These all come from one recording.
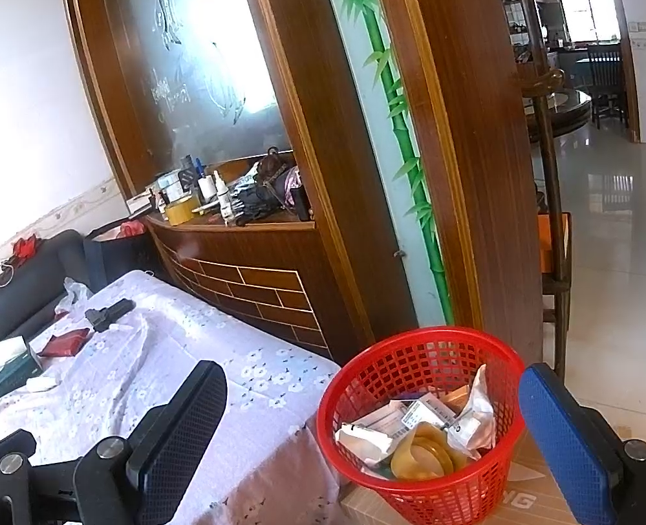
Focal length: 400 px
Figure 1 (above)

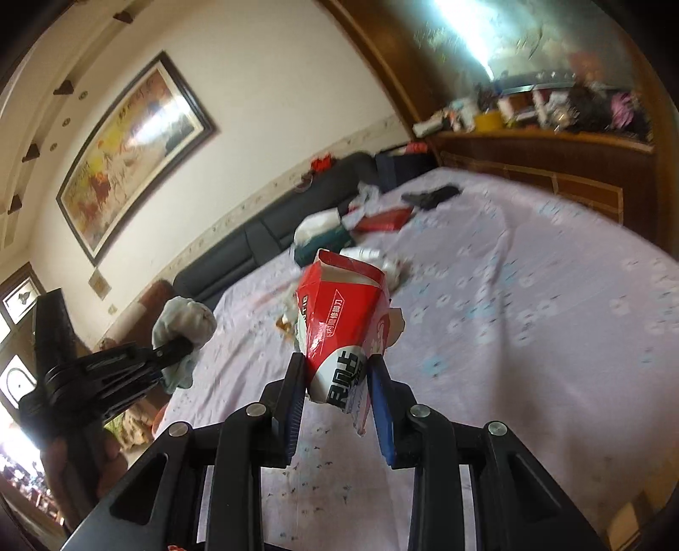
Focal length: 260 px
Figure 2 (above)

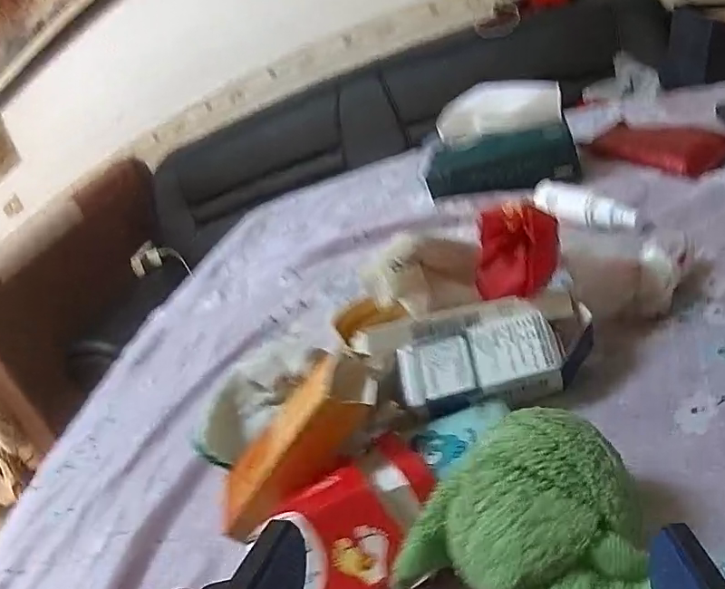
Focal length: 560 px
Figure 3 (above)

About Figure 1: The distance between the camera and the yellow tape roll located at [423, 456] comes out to 33cm.
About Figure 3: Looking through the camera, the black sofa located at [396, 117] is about 157cm away.
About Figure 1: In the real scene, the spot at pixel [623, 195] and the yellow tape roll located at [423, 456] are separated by 267cm, point to point.
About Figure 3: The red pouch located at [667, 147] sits 45cm from the camera.
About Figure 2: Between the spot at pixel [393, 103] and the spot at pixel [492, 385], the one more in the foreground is the spot at pixel [492, 385].
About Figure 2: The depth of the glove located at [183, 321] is 19cm.
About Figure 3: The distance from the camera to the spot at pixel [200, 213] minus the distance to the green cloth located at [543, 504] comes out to 177cm.
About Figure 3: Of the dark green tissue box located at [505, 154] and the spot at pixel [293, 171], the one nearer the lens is the dark green tissue box located at [505, 154].
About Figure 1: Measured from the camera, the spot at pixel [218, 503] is 36cm away.
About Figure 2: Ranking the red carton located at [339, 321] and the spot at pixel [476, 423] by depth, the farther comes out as the spot at pixel [476, 423].
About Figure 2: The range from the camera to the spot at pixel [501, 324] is 24cm.
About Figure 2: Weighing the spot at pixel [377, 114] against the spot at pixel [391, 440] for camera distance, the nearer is the spot at pixel [391, 440].
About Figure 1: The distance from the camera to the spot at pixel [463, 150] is 46cm.
